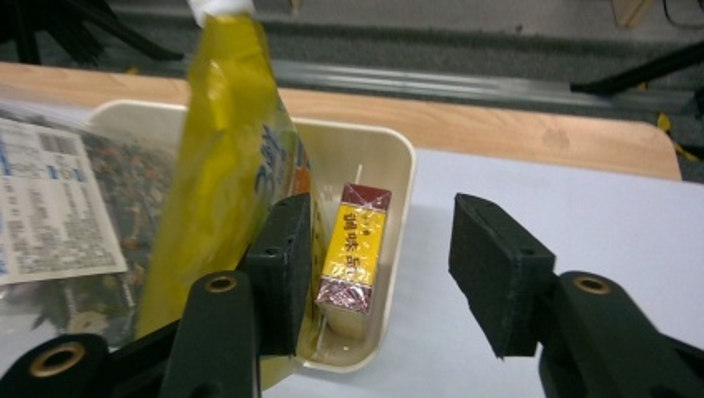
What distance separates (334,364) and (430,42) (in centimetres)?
122.5

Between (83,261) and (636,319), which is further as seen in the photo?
(83,261)

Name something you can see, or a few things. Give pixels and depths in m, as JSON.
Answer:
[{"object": "small red-and-yellow box", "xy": [352, 249], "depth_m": 0.159}, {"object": "yellow pouch", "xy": [224, 166], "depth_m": 0.104}, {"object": "cream tray", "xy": [397, 249], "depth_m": 0.194}]

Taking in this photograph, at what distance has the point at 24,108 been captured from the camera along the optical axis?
1.288 feet

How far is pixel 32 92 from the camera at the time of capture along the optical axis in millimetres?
426

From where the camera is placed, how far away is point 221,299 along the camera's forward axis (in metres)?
0.06

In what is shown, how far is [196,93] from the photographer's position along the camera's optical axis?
10.4 cm

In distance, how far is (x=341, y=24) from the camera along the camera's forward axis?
4.301ft

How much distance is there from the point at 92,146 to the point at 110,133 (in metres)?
0.03

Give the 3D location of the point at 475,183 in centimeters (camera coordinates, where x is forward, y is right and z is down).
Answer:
(30.6, 10.6, -1.4)

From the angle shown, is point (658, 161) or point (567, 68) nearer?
point (658, 161)

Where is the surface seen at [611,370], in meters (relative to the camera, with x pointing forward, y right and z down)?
(0.048, 0.035, 0.023)

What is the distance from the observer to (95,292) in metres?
0.17

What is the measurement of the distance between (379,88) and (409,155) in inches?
39.38

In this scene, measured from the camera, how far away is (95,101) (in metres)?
0.41

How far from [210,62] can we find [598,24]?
4.907ft

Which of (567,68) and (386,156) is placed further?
(567,68)

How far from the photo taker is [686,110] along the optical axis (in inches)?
39.78
